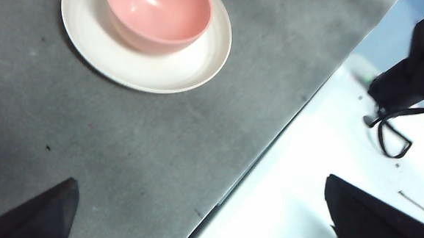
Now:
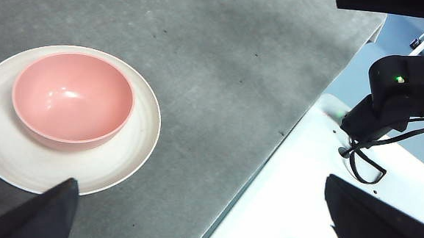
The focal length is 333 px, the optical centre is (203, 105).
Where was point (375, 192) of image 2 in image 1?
[397, 165]
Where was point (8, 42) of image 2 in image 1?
out of view
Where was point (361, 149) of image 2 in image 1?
[388, 119]
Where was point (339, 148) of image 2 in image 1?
[364, 117]
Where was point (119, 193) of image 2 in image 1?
[127, 159]
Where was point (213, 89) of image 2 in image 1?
[232, 44]
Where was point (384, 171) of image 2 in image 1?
[410, 143]
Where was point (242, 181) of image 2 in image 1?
[259, 150]
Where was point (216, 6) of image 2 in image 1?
out of view
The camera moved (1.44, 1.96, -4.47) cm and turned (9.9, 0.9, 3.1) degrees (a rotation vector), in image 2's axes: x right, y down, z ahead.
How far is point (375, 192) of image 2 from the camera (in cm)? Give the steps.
Same point in image 1: (397, 165)
Lens distortion: small
Without the rotation = (397, 165) rotated by (-9.9, -0.9, -3.1) degrees = (403, 215)
Parallax in x = 403 − 375 = 28 px
Pixels from centre = 403 − 203 = 200 px
Depth = (focal length × move right − pixels from centre × move ahead) ÷ parallax = (333 × 1.44 − 200 × (-4.47)) ÷ 28 = (479.52 − (-894)) ÷ 28 = 1373.52 ÷ 28 = 49.1 cm
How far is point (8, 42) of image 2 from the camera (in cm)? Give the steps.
Same point in image 1: out of view, so can't triangulate
Estimated depth ≈ 43.8 cm
